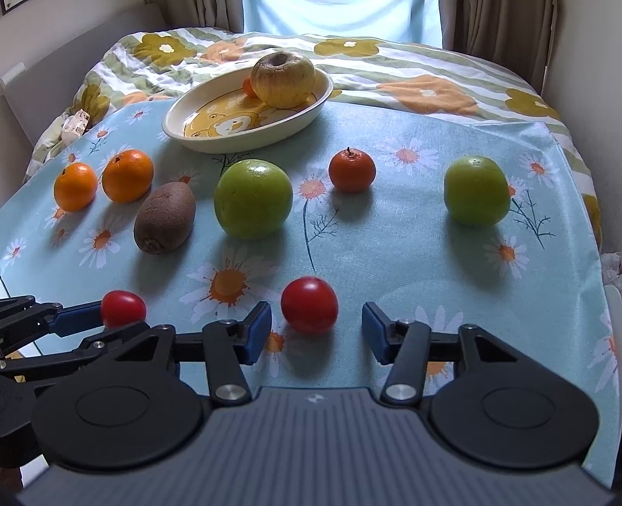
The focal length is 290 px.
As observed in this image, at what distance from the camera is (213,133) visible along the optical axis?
0.295m

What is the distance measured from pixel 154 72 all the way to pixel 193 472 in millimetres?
1374

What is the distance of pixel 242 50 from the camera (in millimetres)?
1038

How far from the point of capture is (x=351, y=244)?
19.8 centimetres

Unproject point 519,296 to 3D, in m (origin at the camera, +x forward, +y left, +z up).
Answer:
(0.159, -0.139, -0.039)

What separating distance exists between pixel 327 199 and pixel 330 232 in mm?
33

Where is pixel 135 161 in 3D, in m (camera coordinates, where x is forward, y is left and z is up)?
(0.230, 0.170, 0.074)

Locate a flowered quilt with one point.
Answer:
(389,70)

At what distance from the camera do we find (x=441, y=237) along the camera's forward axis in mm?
195

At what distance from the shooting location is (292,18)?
128.0 centimetres

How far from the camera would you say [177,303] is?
18.0 cm

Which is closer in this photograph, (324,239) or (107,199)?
(324,239)

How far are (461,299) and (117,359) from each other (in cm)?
18.1

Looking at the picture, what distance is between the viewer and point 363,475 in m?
0.035

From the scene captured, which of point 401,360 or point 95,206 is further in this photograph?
point 95,206

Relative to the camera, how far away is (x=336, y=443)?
4.3 centimetres

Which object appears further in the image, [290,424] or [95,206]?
[95,206]

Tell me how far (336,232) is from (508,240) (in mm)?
135
